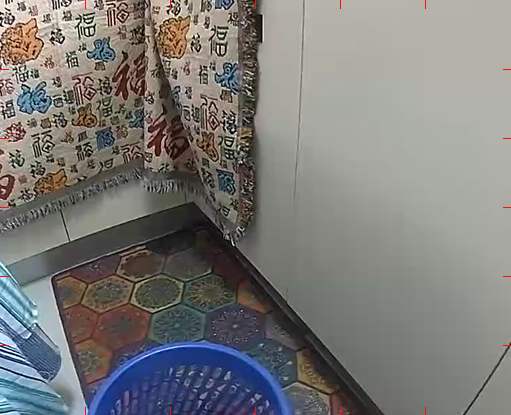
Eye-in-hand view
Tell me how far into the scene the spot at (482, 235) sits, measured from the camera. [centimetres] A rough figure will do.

39 centimeters.

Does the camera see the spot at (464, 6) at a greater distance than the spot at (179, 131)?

No.

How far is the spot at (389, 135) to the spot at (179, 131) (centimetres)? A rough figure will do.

58 centimeters.

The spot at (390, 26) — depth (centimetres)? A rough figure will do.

43 centimeters.

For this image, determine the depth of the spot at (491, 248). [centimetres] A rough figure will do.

38 centimeters.

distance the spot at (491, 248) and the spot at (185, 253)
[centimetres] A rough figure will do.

88 centimeters.

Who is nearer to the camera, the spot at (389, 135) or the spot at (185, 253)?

The spot at (389, 135).

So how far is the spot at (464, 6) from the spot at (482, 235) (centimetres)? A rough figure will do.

23 centimeters.

